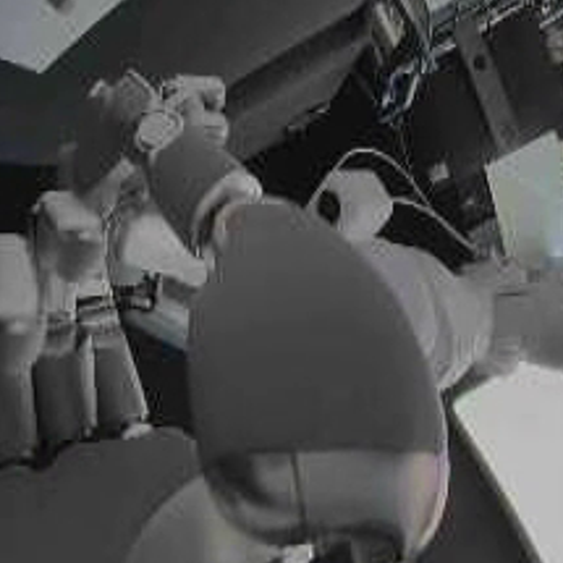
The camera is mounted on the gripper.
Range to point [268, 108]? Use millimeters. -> 1152
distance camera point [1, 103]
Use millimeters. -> 256
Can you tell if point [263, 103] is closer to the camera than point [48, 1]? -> Nope
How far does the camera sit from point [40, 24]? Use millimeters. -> 197
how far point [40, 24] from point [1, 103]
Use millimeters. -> 115
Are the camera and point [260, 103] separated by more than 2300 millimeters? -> Nope
